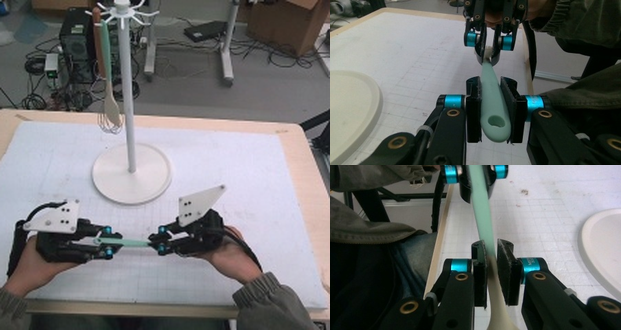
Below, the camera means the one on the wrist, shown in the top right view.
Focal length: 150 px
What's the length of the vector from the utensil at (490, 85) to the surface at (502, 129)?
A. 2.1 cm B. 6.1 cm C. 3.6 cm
C
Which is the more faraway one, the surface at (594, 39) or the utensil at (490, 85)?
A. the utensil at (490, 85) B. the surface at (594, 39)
B
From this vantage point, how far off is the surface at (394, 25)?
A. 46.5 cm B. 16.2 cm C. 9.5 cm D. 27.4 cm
A
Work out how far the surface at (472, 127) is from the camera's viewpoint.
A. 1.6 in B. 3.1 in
B
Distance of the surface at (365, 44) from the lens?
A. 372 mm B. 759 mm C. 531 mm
A
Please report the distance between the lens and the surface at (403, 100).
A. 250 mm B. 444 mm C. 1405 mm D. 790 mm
A
